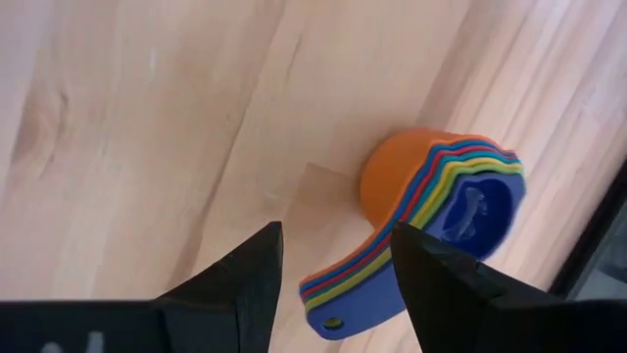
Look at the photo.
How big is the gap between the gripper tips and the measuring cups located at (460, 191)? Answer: Around 8.6 centimetres to the measuring cups located at (460, 191).
